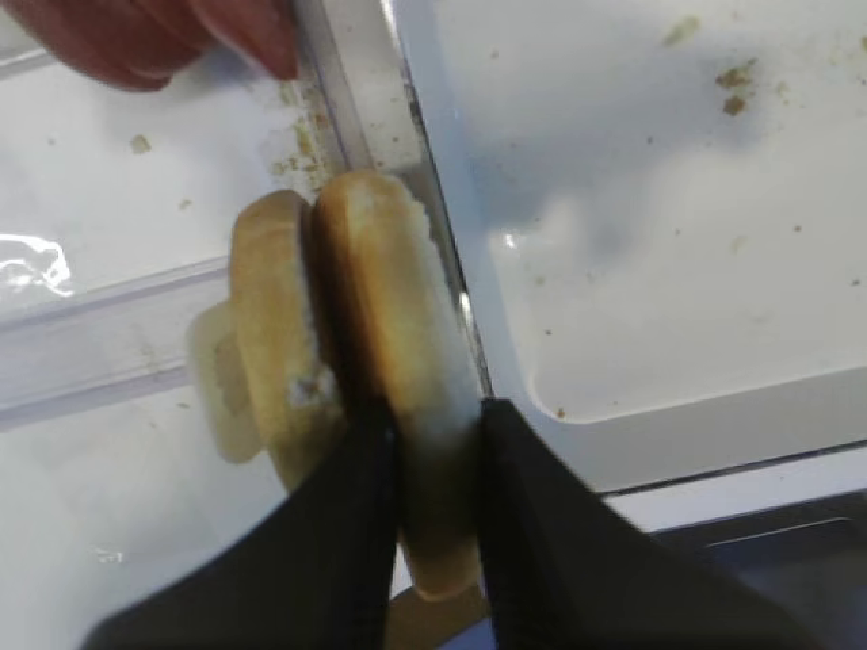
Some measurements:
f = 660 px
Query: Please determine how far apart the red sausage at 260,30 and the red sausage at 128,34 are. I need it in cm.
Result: 2.9cm
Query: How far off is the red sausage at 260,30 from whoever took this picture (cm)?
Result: 12.9cm
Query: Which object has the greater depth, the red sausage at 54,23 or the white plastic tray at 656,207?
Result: the white plastic tray
